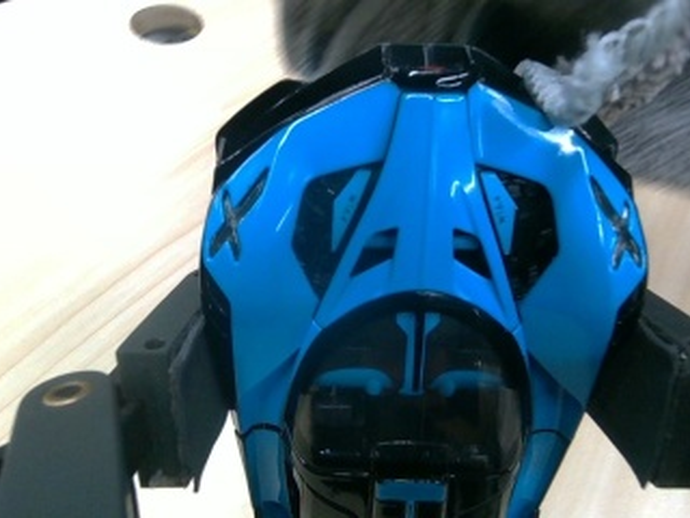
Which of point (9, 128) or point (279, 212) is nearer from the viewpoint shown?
point (279, 212)

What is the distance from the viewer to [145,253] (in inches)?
9.16

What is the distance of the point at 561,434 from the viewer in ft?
0.248

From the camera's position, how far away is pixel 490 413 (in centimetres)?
7.0

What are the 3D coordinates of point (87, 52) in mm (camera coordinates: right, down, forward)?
(-168, -134, 306)

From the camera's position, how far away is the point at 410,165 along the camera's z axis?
0.207 ft

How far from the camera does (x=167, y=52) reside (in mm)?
317

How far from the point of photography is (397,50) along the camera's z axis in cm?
6.4

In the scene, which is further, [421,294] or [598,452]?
[598,452]

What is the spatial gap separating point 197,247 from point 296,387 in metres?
0.181

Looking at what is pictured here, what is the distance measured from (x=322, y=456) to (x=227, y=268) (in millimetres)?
33

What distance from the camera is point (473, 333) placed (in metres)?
0.067

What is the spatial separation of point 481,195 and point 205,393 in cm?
5.4

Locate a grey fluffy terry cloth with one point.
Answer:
[652, 98]

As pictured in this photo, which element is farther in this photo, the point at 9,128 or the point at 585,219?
the point at 9,128

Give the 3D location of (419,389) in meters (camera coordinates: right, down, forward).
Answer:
(0.011, 0.020, 0.070)

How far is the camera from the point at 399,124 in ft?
0.205

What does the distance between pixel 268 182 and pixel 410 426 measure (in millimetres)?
42
